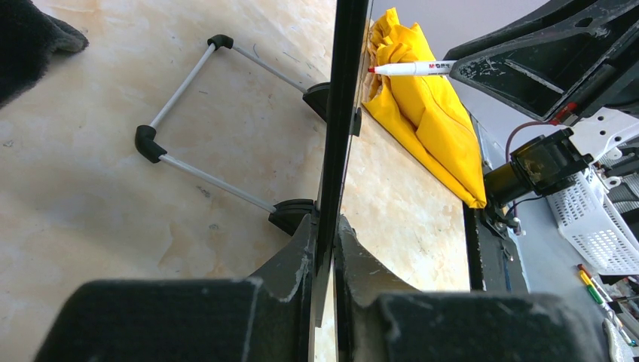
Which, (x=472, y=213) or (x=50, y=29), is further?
(x=472, y=213)

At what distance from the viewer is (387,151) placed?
1.388ft

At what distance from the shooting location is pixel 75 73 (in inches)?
7.76

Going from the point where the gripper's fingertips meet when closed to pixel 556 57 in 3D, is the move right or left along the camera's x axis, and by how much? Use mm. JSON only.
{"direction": "right", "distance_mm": 159}

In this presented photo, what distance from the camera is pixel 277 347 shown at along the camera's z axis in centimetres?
5.3

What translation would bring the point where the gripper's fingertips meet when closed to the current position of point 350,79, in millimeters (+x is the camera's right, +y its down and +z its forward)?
(6, -43, -75)

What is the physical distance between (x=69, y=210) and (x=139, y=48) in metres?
0.14

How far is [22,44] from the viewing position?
15.7 cm

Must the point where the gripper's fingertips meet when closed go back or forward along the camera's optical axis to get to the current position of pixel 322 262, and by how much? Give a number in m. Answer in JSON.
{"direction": "back", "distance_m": 0.031}

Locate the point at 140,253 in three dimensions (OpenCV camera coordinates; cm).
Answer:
(-9.9, 3.8, 17.3)

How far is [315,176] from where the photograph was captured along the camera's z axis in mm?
300

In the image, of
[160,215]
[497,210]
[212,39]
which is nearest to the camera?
[160,215]

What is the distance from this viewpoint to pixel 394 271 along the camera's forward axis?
0.31 metres

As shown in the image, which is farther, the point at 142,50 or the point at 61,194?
the point at 142,50

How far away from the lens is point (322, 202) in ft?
0.33

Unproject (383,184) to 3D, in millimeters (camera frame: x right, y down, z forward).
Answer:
(68, 4, 377)

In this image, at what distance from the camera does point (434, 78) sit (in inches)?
22.72

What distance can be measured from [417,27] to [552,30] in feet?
1.34

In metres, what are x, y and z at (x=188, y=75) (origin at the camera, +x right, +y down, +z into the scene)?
(-0.109, -0.084, 0.257)

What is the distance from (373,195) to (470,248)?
0.20 meters

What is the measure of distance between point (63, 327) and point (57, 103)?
0.670 feet

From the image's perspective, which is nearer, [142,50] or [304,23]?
[142,50]

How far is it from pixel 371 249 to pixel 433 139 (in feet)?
0.70

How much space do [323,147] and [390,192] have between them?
0.10 m

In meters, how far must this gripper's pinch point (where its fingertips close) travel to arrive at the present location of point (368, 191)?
0.20

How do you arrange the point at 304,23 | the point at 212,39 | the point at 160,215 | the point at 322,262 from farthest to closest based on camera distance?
the point at 304,23, the point at 212,39, the point at 160,215, the point at 322,262

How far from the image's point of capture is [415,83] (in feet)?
1.36
